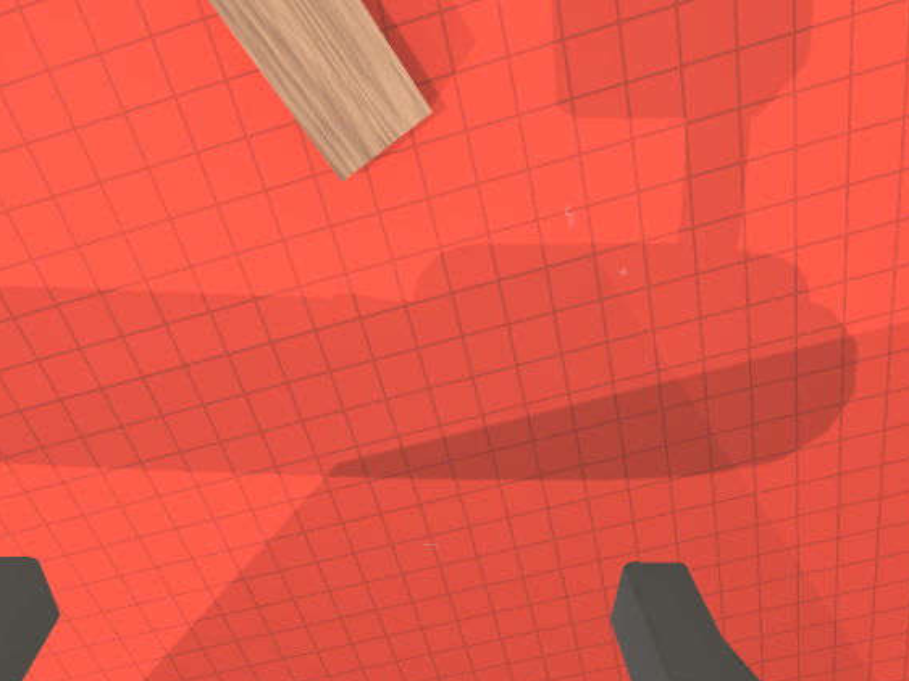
Tell me if the tool tip is pointed at the block with no more than 1 inch of miss. Return a boolean. false
what in-plane offset gets the end effector aligned with the spot at pixel column 86, row 176 in the wrist cam view
No need to be exact. 3 inches to the left, then 1 inch up
I need the approach-axis distance from the fingertips to the block. No need to be exact. ~4 inches
Distance from the jaw tips to the spot at pixel column 467, row 470 along the approach axis? No need to be exact. ~4 inches
Is the spot at pixel column 86, row 176 beyond where the jaws end up after a 2 inches advance along their pointing direction? Return a boolean. true
